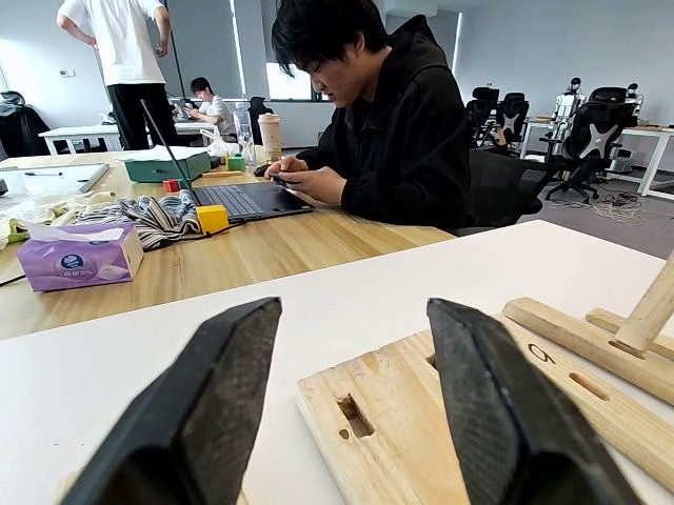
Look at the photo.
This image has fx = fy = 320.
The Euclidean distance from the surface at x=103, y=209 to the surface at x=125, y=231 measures 18 centimetres.
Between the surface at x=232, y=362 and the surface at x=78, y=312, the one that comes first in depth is the surface at x=232, y=362.
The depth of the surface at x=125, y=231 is 44 centimetres.
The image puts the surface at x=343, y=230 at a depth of 62 centimetres.
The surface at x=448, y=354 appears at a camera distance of 8 centimetres.
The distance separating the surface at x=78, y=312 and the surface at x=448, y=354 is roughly 45 centimetres.
